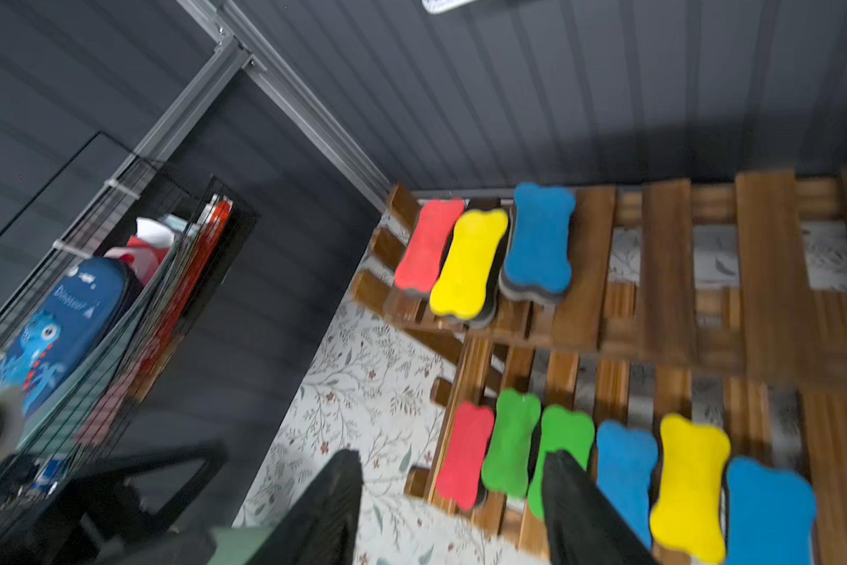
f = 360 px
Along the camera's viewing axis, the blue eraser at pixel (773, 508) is 0.202 m out.
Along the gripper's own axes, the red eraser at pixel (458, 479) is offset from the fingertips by 0.001 m to the right, 0.182 m down and 0.121 m forward.
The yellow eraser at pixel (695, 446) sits 0.230 m from the camera.
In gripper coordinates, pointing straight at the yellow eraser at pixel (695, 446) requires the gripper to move down.
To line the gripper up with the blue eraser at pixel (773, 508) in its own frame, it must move 0.117 m down.
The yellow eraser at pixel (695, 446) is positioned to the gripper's right.
